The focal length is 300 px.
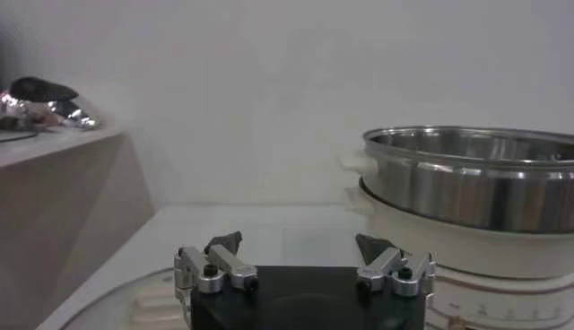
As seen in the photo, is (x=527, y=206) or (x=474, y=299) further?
(x=474, y=299)

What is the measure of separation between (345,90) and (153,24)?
448mm

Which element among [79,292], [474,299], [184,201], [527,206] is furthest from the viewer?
[184,201]

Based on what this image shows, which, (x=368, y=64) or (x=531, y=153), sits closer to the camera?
(x=531, y=153)

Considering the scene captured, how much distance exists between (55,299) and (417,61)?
1155 millimetres

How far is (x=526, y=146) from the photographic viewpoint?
460 millimetres

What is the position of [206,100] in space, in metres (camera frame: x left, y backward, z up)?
(0.190, -0.685, 0.152)

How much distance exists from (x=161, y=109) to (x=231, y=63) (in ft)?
0.655

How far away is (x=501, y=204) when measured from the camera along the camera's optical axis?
287 millimetres

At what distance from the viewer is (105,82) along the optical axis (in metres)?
0.676

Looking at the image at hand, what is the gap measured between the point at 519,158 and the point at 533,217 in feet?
0.799

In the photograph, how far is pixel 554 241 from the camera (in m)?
0.279

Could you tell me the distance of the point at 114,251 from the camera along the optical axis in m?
0.800

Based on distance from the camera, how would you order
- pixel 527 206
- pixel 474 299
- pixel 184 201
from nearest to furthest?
pixel 527 206
pixel 474 299
pixel 184 201

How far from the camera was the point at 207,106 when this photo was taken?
688 mm

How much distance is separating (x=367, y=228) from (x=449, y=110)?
33.9 cm

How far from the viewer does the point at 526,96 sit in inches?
26.30

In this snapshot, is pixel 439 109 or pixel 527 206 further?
pixel 439 109

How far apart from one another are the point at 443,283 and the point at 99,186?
78.4 cm

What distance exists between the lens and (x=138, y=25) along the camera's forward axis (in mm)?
641

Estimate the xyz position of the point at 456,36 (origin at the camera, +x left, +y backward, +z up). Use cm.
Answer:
(-36.6, -63.8, 28.3)

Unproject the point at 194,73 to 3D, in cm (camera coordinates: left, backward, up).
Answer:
(21.4, -66.8, 21.1)

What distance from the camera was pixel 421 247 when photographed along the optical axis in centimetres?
34.2
